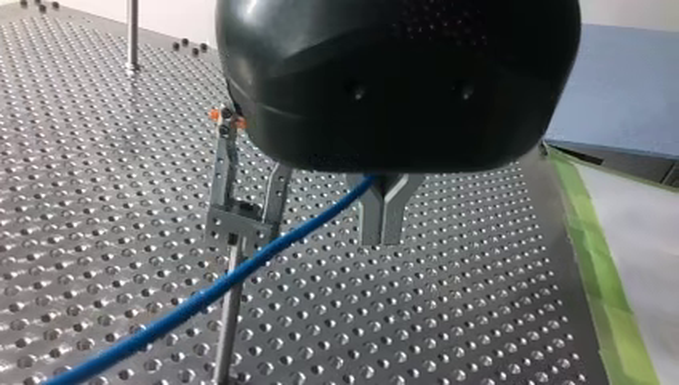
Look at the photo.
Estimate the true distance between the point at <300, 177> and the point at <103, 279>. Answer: Roughly 21.7 cm
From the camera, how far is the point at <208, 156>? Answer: Roughly 48.1 cm
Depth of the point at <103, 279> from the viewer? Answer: Roughly 31.8 cm
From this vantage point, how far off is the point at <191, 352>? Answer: Roughly 28.7 cm
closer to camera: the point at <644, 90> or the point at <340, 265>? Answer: The point at <340, 265>
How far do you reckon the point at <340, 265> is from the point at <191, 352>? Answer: Roughly 13.7 cm
